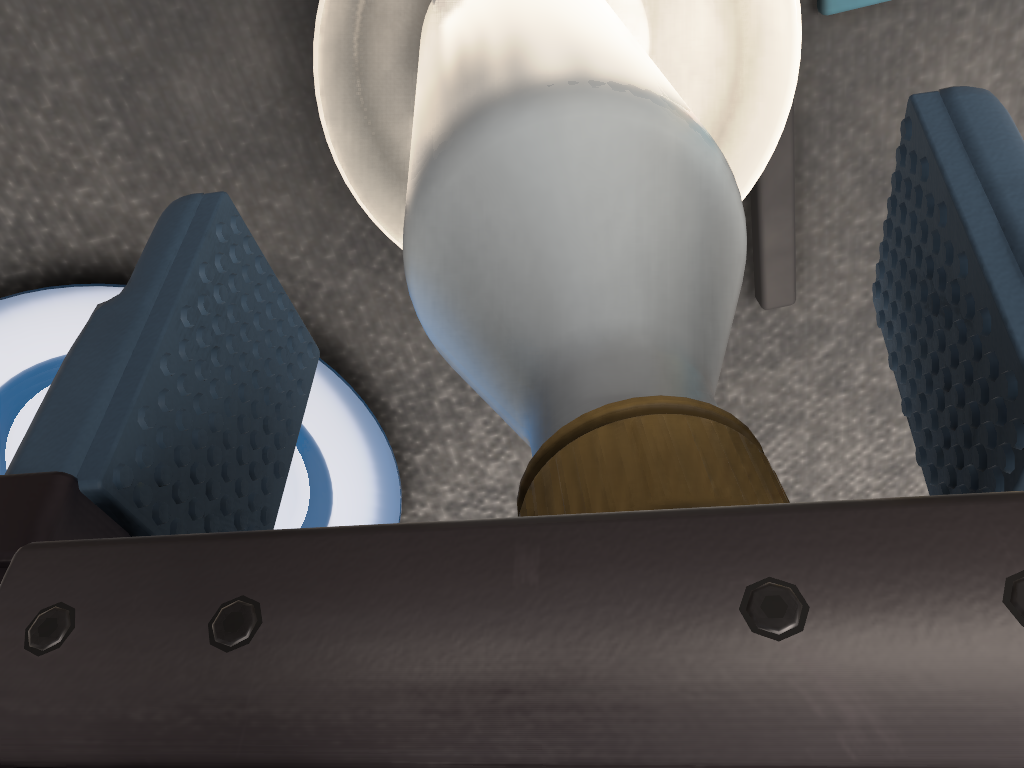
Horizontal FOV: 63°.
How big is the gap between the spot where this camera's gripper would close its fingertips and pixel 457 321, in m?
0.025

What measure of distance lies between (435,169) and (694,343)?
61 mm

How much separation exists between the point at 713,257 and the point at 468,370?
0.046m

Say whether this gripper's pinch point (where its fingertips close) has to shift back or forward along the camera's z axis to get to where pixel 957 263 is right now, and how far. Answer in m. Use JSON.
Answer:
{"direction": "back", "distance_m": 0.039}

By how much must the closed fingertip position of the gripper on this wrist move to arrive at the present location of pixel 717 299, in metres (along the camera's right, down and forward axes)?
(0.026, 0.008, 0.006)

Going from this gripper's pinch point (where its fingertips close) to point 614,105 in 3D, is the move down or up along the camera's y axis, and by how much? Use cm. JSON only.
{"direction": "up", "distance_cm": 2.7}

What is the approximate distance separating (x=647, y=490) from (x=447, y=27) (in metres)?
0.179

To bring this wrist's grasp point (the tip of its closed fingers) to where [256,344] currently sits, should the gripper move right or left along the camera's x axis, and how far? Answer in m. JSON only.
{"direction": "left", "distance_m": 0.047}

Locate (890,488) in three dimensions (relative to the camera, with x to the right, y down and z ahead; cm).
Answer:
(21.2, 5.8, 46.5)

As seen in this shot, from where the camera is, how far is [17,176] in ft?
1.081

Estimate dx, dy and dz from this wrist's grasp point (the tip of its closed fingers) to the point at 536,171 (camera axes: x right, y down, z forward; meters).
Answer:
(-0.004, -0.014, 0.009)

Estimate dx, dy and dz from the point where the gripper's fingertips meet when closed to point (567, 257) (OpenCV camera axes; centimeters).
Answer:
(0.1, 0.2, -0.1)

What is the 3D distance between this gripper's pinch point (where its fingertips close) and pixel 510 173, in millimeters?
19

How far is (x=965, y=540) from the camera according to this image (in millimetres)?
61

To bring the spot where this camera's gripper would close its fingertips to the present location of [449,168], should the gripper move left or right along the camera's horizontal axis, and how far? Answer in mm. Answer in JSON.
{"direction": "left", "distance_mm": 19}

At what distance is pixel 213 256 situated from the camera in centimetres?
11.9

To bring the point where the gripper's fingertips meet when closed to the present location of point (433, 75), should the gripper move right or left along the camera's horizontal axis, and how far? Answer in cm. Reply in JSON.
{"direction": "left", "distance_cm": 2.7}

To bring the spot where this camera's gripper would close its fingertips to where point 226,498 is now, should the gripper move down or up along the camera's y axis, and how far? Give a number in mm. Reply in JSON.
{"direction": "down", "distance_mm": 38}

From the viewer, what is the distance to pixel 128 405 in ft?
0.325

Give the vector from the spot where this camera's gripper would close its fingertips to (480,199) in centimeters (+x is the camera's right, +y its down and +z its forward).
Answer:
(-1.3, -1.0, 1.3)
